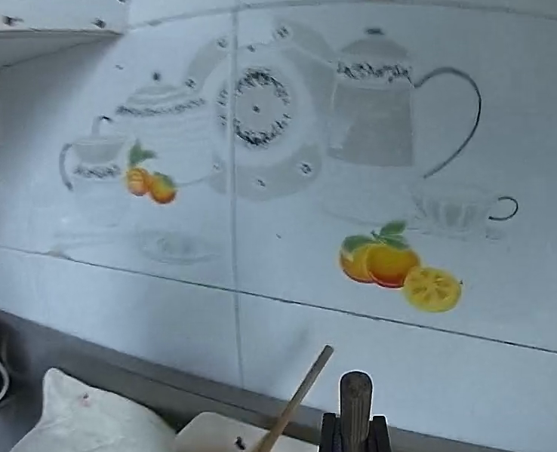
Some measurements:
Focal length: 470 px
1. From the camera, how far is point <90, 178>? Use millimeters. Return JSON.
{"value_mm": 475}
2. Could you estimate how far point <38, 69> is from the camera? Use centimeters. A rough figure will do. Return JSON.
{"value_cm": 48}
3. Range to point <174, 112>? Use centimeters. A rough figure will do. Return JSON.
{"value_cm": 41}
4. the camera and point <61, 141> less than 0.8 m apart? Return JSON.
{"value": true}
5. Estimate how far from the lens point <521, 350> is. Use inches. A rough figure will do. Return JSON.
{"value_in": 13}
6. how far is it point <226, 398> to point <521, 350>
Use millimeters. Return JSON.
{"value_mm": 288}
